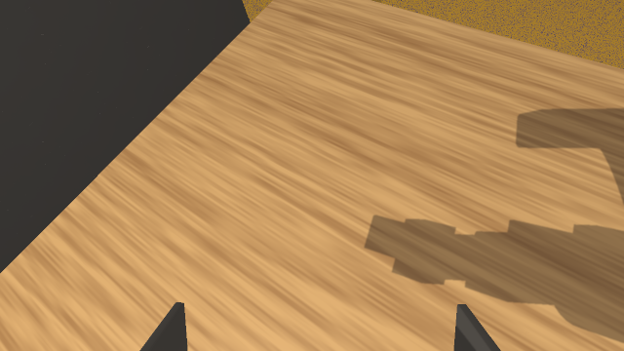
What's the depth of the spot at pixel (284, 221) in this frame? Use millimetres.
288 mm.

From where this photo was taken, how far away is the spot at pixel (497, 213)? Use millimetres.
263 mm.

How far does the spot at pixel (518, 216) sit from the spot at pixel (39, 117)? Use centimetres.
49.4 cm.

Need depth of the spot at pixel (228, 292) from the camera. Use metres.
0.268 m.

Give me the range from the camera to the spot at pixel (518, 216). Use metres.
0.259 m.

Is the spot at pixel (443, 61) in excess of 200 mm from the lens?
Yes.

